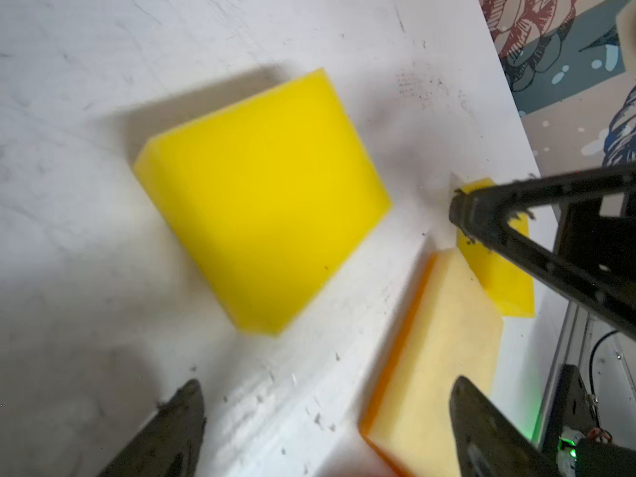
Measure the width of the yellow sponge at column 259, row 179 from the image.
[A] 0.087 m [B] 0.439 m [C] 0.256 m [D] 0.149 m
-> [A]
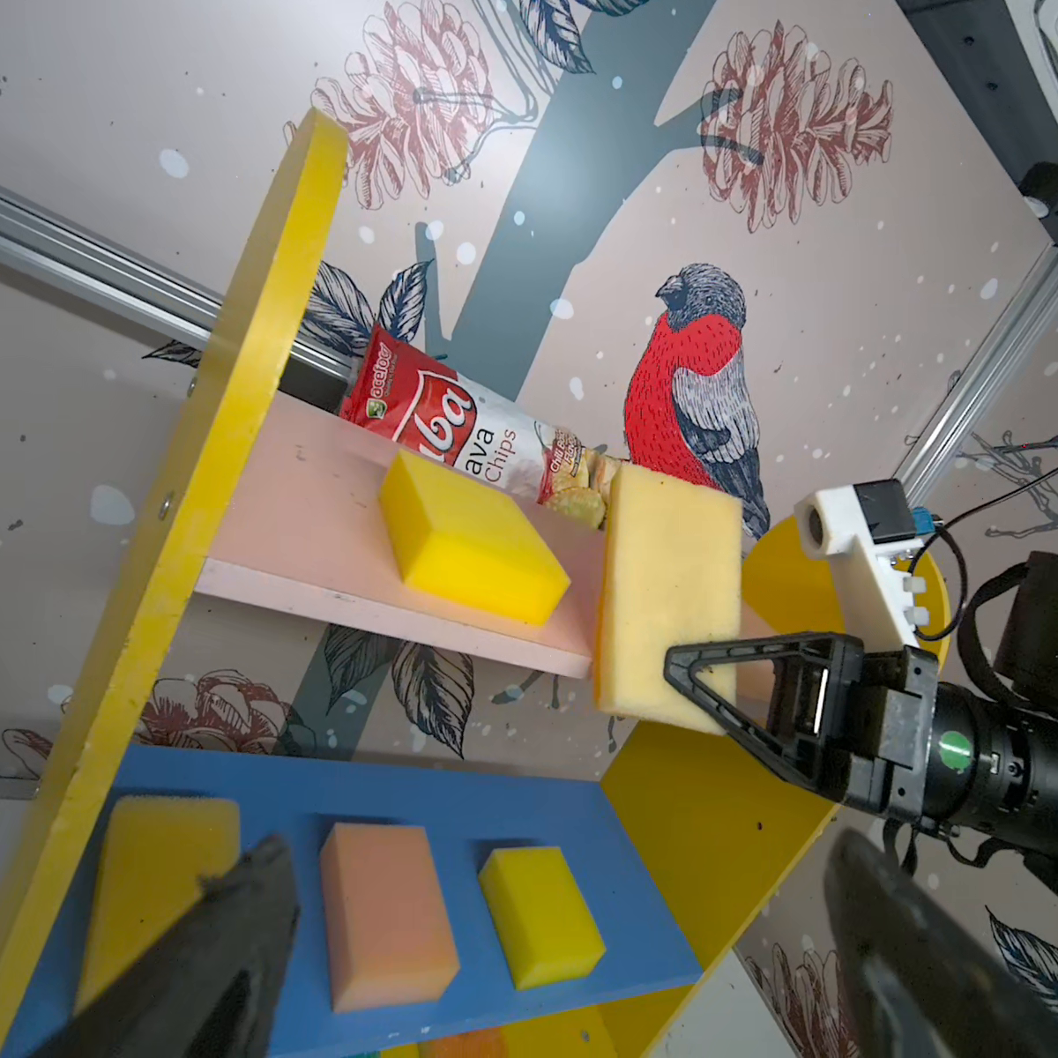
Measure the width of the small yellow block at column 546, row 927 from the image.
[A] 0.072 m [B] 0.140 m
-> [A]
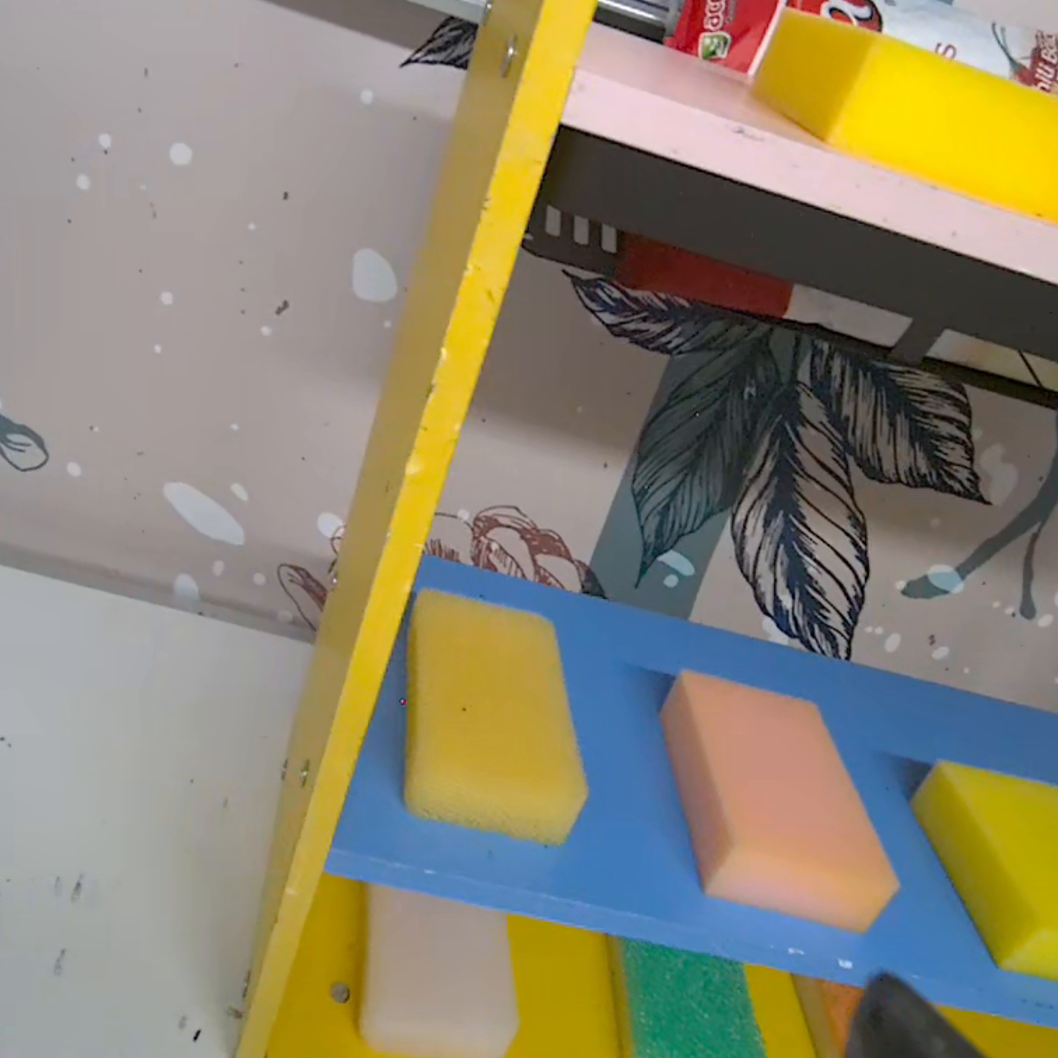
Measure the width of the coarse yellow sponge at column 497, row 776 from the image.
[A] 0.029 m [B] 0.071 m [C] 0.046 m [D] 0.019 m
-> [B]
